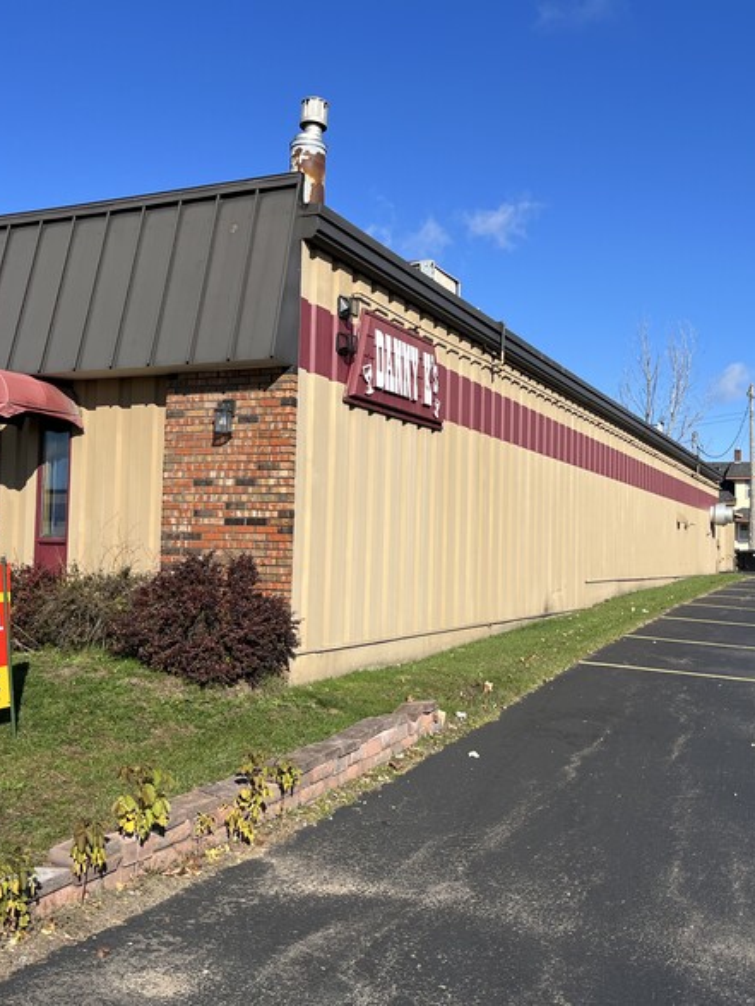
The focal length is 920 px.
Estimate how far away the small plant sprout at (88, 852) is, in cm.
416.8
